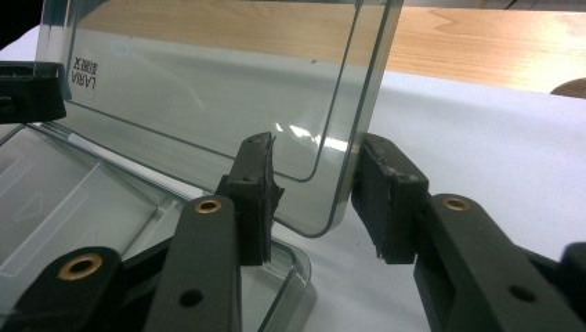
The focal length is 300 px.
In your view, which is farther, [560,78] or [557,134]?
[560,78]

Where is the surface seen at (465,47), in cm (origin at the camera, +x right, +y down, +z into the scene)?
(11.4, -7.8, 19.7)

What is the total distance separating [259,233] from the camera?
0.249 ft

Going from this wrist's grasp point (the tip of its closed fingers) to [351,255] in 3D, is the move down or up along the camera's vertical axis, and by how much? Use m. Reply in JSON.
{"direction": "down", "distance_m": 0.029}

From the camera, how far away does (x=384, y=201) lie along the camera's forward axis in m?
0.077

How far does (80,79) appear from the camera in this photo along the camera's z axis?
0.166m

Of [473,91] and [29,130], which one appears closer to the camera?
[473,91]

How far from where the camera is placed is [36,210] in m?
0.152

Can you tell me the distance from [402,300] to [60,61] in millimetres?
213

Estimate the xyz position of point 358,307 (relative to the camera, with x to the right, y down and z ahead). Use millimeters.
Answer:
(24, 52, 109)

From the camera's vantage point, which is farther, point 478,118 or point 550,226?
point 478,118

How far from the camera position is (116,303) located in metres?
0.055

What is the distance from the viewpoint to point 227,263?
0.182ft

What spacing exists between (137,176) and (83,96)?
84 mm

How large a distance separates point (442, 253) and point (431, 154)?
0.270 feet

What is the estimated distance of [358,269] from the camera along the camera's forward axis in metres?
0.116

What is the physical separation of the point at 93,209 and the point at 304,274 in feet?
0.325

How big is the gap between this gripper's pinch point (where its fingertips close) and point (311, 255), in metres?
0.032

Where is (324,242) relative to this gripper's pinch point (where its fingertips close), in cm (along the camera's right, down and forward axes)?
(0.4, 2.6, 1.3)

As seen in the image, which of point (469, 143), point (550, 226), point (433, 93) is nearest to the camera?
point (550, 226)

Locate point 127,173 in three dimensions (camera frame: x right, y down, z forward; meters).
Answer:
(-0.067, 0.003, 0.123)

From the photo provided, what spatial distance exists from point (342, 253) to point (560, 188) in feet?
0.282

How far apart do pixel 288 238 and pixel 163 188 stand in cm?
5.5

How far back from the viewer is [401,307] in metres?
0.105

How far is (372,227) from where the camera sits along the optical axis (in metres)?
0.086

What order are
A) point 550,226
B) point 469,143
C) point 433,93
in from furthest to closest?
point 433,93 → point 469,143 → point 550,226

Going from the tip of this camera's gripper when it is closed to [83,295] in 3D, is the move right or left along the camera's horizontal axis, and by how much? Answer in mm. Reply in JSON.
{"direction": "left", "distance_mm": 43}
